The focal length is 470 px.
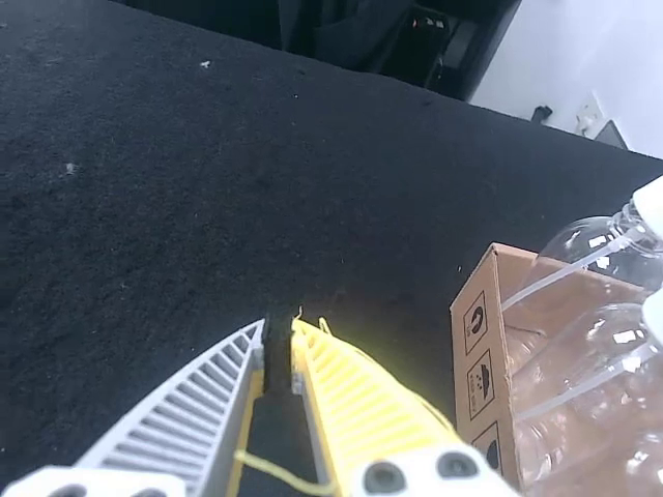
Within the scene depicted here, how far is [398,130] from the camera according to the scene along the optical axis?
0.38 m

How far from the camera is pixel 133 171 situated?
0.946 ft

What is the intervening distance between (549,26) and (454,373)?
1880mm

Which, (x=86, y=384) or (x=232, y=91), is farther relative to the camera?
(x=232, y=91)

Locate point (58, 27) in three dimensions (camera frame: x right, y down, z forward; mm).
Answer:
(-206, -168, 370)

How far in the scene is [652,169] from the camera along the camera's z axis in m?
0.43

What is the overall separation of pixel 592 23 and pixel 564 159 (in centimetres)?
159.0

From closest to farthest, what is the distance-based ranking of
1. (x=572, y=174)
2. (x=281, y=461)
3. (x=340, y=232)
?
1. (x=281, y=461)
2. (x=340, y=232)
3. (x=572, y=174)

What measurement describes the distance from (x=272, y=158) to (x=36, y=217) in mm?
146

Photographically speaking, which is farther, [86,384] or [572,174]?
[572,174]

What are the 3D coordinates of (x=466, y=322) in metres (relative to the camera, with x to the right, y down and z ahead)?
(0.074, 0.041, 0.236)

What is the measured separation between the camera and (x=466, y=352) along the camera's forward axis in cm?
22.6

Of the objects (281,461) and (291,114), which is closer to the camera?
(281,461)

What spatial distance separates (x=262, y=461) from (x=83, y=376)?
8.5 cm

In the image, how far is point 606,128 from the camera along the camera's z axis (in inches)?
58.65

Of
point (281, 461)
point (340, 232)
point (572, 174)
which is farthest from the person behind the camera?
point (572, 174)

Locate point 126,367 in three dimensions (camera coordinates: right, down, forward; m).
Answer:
(-0.086, 0.056, 0.210)

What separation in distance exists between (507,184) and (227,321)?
0.24 meters

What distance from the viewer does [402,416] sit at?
92 mm

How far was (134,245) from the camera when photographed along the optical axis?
0.25 metres

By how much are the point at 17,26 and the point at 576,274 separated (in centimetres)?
41.6

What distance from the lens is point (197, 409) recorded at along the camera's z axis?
9.5cm

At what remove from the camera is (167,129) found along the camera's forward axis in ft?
1.05
